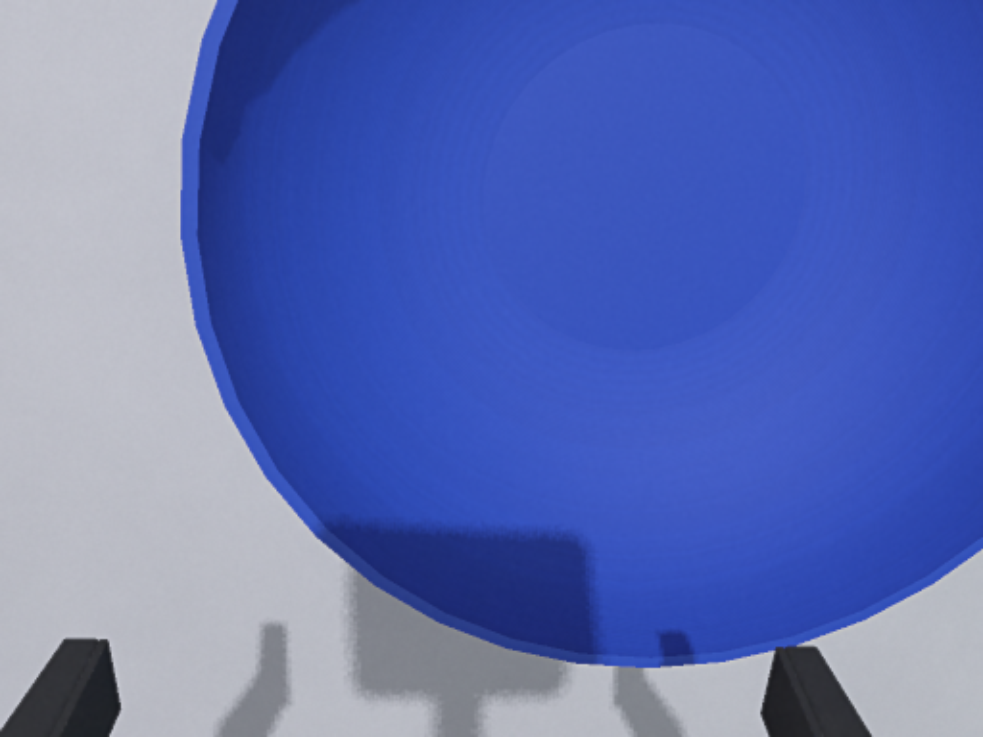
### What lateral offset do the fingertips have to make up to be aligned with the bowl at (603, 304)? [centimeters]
Just about 3.9 cm right.

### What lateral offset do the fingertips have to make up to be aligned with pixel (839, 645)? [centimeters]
Just about 12.1 cm right.

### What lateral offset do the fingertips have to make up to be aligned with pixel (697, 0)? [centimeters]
Just about 5.7 cm right.

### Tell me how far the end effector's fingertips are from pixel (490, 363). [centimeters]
roughly 11.2 cm

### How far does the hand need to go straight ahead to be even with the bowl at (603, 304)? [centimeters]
The bowl at (603, 304) is 11.7 cm ahead.

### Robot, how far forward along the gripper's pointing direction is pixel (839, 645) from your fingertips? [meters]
Looks like 0.118 m.

